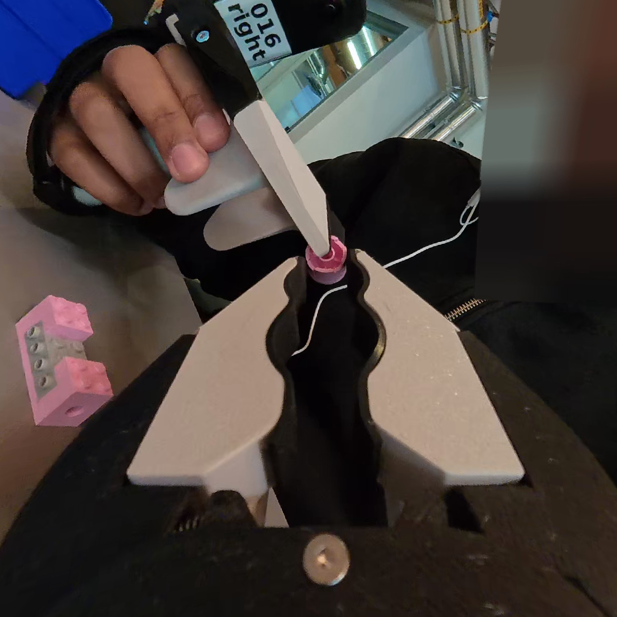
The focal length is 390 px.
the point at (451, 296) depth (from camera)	0.281 m
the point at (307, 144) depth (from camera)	3.068 m
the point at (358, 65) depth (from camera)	3.966 m
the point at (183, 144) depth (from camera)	0.158 m
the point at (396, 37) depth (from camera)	3.151 m
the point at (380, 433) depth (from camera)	0.071 m
